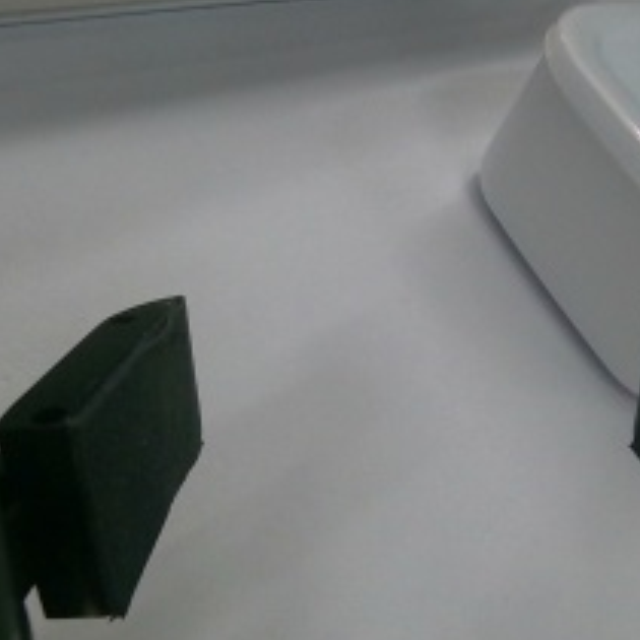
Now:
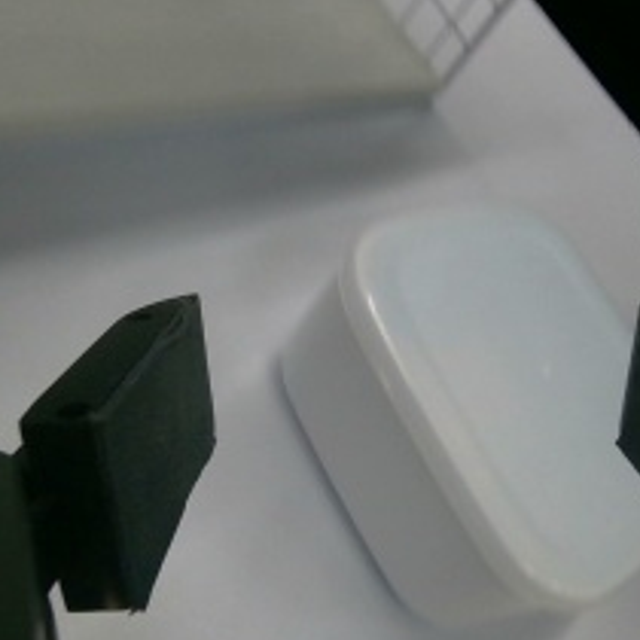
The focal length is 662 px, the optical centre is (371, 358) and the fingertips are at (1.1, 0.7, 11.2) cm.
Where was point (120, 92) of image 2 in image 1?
out of view
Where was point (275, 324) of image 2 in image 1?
[468, 147]
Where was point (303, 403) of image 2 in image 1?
[506, 208]
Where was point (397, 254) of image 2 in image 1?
[601, 30]
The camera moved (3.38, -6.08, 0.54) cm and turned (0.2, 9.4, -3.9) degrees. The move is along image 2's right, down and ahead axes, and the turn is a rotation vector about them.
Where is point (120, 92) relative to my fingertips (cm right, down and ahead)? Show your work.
Match in image 1: out of view, so can't triangulate
Depth by eye ≈ 23.2 cm
Right of the camera = (x - centre x) × depth / focal length = (120 - 371) × 23.2 / 662 = -8.8 cm
Down from the camera = (y - centre y) × depth / focal length = (92 - 358) × 23.2 / 662 = -9.3 cm
Offset = (right, down, depth) - fingertips = (-8.8, -9.3, 23.2) - (1.1, 0.7, 11.2) = (-9.9, -10.0, 12.0) cm
Is that point where the fingertips would close? no
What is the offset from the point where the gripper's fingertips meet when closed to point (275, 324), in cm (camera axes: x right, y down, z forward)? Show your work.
Match in image 1: (468, 147)
Lens distortion: small
With the camera's turn undone = (468, 147) rotated by (-0.2, -9.4, 3.9) degrees = (373, 155)
Parallax in y = 155 - 324 = -169 px
Pixels from centre = 155 - 358 = -203 px
Depth = (focal length × move down - pixels from centre × move ahead) / parallax = (662 × (-6.08) - (-203) × 0.54) / (-169) = (-4024.96 - (-109.62)) / (-169) = -3915.34 / (-169) = 23.2 cm
Right of the camera = (x - centre x) × depth / focal length = (275 - 371) × 23.2 / 662 = -3.4 cm
Down from the camera = (y - centre y) × depth / focal length = (324 - 358) × 23.2 / 662 = -1.2 cm
Offset = (right, down, depth) - fingertips = (-3.4, -1.2, 23.2) - (1.1, 0.7, 11.2) = (-4.5, -1.9, 12.0) cm
Is that point where the fingertips would close? no
